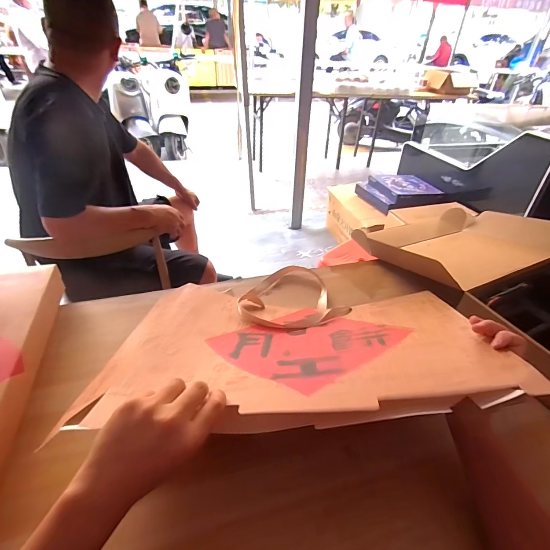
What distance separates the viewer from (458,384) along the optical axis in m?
0.344

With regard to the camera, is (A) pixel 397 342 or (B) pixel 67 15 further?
(B) pixel 67 15

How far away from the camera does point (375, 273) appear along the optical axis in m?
0.780

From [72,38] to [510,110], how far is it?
2.012 metres

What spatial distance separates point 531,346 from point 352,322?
0.934 feet

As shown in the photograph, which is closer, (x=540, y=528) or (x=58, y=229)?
(x=540, y=528)

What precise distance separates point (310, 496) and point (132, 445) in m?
0.233

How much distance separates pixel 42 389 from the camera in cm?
52.9

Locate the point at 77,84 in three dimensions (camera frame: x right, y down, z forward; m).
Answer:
(-0.543, -0.525, 0.944)

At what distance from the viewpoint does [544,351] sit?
49.7cm

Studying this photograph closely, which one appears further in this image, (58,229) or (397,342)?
(58,229)

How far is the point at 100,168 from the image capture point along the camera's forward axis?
0.936 m

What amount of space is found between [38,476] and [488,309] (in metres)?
0.737

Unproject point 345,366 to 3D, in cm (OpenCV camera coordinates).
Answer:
(9.0, 11.8, 41.6)

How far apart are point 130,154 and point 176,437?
1255mm

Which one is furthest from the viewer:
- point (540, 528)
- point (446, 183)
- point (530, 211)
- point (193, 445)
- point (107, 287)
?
point (446, 183)

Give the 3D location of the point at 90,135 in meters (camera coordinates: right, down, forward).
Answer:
(-0.478, -0.363, 0.890)

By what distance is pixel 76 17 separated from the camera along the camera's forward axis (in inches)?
34.91

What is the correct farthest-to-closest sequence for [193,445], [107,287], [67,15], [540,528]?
[107,287], [67,15], [540,528], [193,445]

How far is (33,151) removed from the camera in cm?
83.2

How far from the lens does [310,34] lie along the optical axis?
1792mm

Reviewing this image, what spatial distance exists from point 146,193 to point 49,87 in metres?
0.648

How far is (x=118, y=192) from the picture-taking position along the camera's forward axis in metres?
1.117
